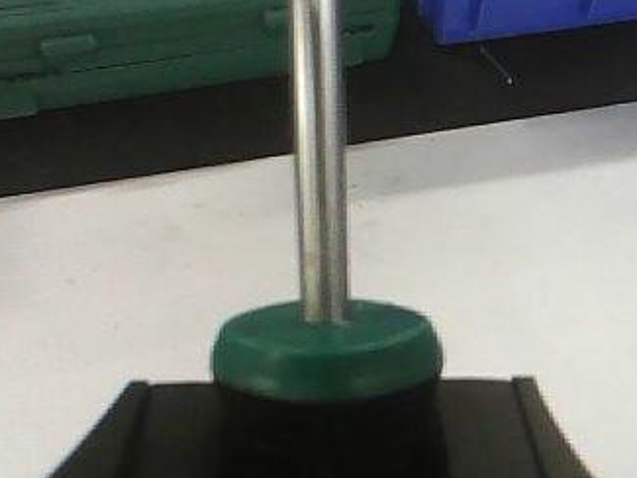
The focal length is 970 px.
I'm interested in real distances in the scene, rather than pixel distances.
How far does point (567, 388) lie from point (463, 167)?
20.2cm

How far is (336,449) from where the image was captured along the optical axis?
0.341 ft

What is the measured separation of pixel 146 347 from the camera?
59.6 centimetres

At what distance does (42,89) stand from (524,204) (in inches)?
13.83

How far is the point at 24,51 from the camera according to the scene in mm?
639

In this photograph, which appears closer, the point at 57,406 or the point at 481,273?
the point at 57,406

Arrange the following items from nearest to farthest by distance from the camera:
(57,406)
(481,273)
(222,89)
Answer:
(57,406) < (481,273) < (222,89)

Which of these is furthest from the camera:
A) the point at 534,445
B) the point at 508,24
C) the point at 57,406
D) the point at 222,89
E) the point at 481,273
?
the point at 508,24

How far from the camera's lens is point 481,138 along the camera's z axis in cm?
75.3

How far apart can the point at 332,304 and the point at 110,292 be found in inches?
20.75

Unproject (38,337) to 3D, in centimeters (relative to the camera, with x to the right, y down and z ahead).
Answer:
(-17.1, 6.0, 59.5)

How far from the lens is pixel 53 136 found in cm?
68.3

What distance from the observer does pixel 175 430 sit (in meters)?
0.107

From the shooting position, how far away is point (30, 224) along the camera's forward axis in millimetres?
659

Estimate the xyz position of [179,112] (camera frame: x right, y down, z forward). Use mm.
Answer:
(-102, -93, 706)

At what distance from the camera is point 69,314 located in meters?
0.609

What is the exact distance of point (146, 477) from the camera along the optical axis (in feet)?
0.316

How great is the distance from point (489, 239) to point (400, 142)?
4.52 inches

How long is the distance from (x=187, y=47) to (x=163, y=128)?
63mm

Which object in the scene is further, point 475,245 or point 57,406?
point 475,245

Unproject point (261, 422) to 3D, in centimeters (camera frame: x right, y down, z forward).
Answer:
(-0.6, 2.0, 10.6)

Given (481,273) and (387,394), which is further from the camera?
(481,273)
